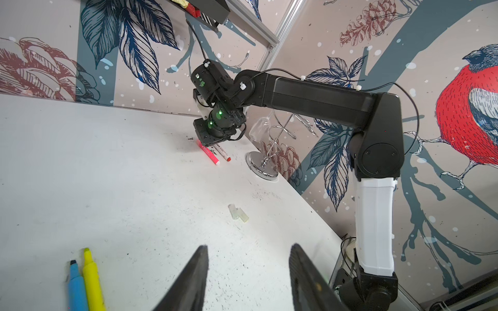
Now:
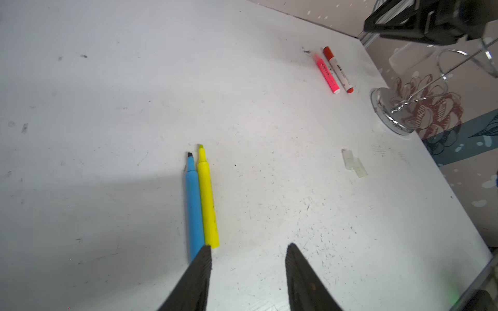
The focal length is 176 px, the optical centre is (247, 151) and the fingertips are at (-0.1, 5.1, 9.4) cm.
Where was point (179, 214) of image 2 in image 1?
out of view
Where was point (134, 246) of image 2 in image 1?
out of view
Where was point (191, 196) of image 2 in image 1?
[75, 303]
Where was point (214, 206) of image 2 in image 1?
[104, 303]
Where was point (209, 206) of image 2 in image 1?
[98, 304]
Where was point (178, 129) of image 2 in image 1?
[57, 242]
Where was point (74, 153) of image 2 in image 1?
out of view
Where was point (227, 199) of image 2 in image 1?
[120, 290]
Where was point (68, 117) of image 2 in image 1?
out of view
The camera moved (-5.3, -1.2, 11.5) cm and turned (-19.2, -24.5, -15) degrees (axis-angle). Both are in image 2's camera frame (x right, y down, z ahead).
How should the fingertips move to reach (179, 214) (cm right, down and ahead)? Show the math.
Match in image 1: out of view, so can't triangulate
Estimated depth ~ 19.8 cm
Right of the camera ~ -7.7 cm
Down from the camera ~ 6.7 cm
Offset = (right, down, depth) - fingertips = (-7.7, 6.7, 19.8) - (-0.1, 5.1, 9.4) = (-7.6, 1.6, 10.4) cm
Between the fingers? no
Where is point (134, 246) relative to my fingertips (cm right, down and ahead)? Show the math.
Match in image 1: out of view, so can't triangulate
Estimated depth ~ 17.2 cm
Right of the camera ~ -11.1 cm
Down from the camera ~ 8.7 cm
Offset = (right, down, depth) - fingertips = (-11.1, 8.7, 17.2) - (-0.1, 5.1, 9.4) = (-11.0, 3.6, 7.8) cm
Between the fingers? no
